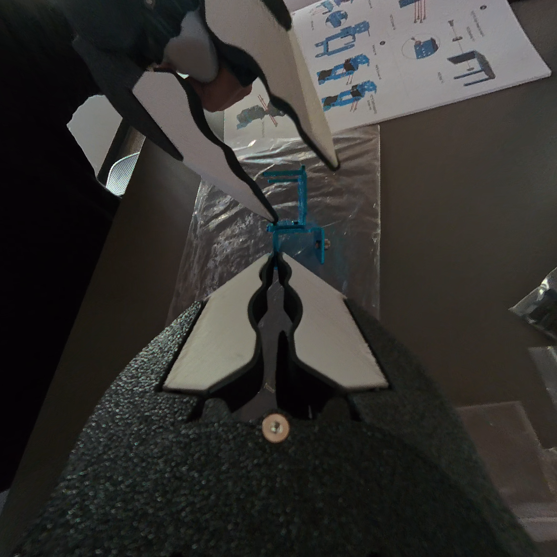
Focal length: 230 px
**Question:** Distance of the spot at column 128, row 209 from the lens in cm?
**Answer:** 26.7

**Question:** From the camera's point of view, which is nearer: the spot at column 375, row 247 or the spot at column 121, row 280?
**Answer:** spot at column 375, row 247

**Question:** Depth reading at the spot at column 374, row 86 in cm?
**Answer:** 22.9

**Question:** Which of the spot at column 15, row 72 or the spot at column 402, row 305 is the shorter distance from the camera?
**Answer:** spot at column 402, row 305

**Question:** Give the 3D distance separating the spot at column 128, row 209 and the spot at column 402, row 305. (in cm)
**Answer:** 29.4

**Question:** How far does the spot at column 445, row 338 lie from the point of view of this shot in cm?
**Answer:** 15.2

